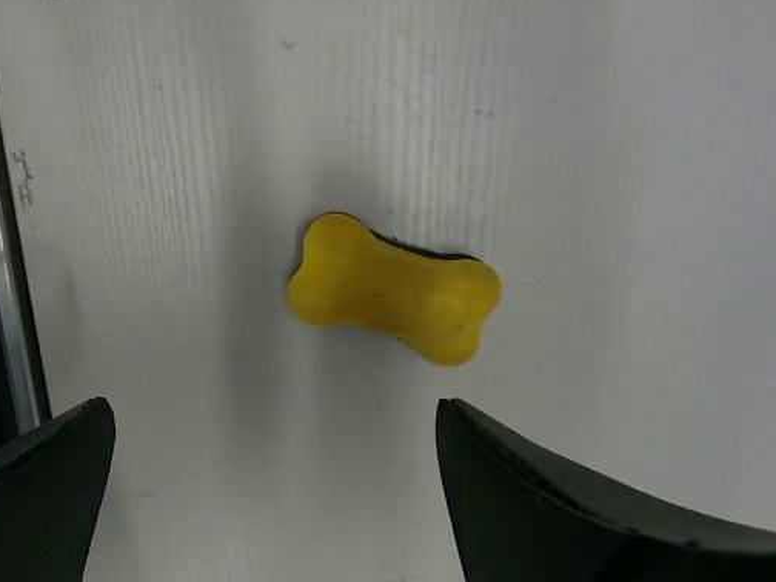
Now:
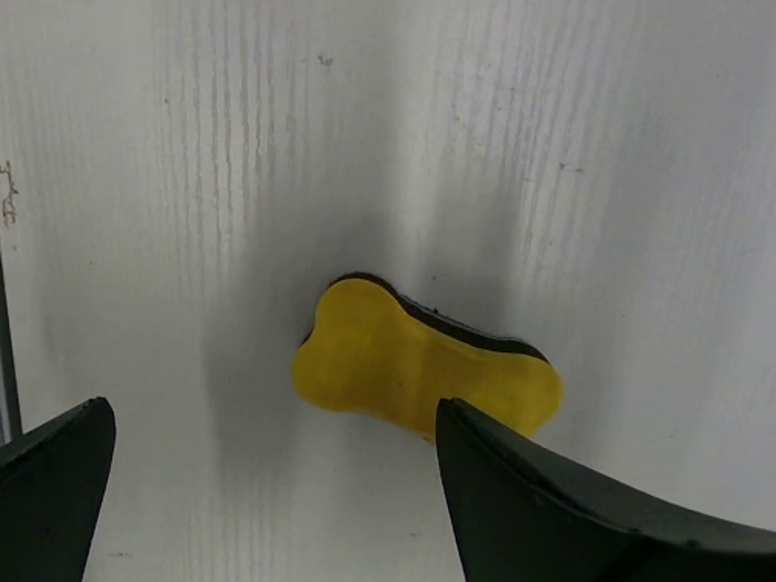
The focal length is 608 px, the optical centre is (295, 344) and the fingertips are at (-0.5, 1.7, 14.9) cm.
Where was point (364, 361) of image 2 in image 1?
[346, 280]
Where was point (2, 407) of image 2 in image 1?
[27, 375]
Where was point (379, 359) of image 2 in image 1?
[357, 277]
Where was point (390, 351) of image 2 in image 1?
[365, 270]
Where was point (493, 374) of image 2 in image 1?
[447, 279]
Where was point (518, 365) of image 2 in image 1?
[465, 269]
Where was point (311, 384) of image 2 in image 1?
[305, 305]
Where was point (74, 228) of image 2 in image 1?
[85, 203]
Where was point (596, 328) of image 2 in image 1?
[518, 235]
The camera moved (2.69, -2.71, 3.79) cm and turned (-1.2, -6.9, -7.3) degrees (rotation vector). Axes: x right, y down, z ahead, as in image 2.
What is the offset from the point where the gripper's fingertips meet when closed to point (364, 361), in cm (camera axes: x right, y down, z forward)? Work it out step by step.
In image 1: (346, 280)
Lens distortion: small
Without the rotation = (346, 280) rotated by (1.2, 6.9, 7.3) degrees = (430, 278)
Disparity in y = 278 - 361 = -83 px
Pixels from centre = 278 - 344 = -66 px
Depth = (focal length * move down - pixels from centre * move ahead) / disparity = (608 * (-2.71) - (-66) * 3.79) / (-83) = (-1647.68 - (-250.14)) / (-83) = -1397.54 / (-83) = 16.8 cm
Right of the camera = (x - centre x) * depth / focal length = (364 - 295) * 16.8 / 608 = 1.9 cm
Down from the camera = (y - centre y) * depth / focal length = (361 - 344) * 16.8 / 608 = 0.5 cm
Offset = (right, down, depth) - fingertips = (1.9, 0.5, 16.8) - (-0.5, 1.7, 14.9) = (2.4, -1.2, 1.9) cm
Between the fingers? no
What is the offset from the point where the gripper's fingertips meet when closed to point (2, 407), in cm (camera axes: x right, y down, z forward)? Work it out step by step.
In image 1: (27, 375)
Lens distortion: small
Without the rotation = (27, 375) rotated by (1.2, 6.9, 7.3) degrees = (109, 333)
Disparity in x = 109 - 2 = 107 px
Pixels from centre = 109 - 295 = -186 px
Depth = (focal length * move right - pixels from centre * move ahead) / disparity = (608 * 2.69 - (-186) * 3.79) / 107 = (1635.52 - (-704.94)) / 107 = 2340.46 / 107 = 21.9 cm
Right of the camera = (x - centre x) * depth / focal length = (2 - 295) * 21.9 / 608 = -10.6 cm
Down from the camera = (y - centre y) * depth / focal length = (407 - 344) * 21.9 / 608 = 2.3 cm
Offset = (right, down, depth) - fingertips = (-10.6, 2.3, 21.9) - (-0.5, 1.7, 14.9) = (-10.1, 0.6, 7.0) cm
Between the fingers? no
